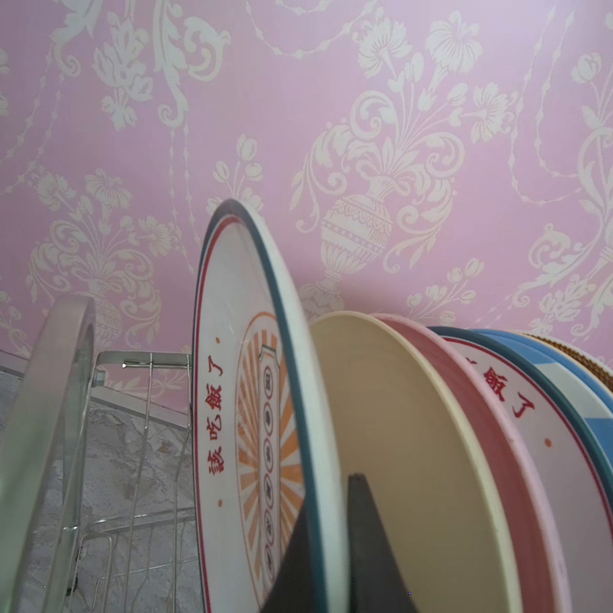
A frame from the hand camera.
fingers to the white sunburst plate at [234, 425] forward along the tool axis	7.5 cm.
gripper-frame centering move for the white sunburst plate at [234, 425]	Left by 5.4 cm, down by 5.1 cm.
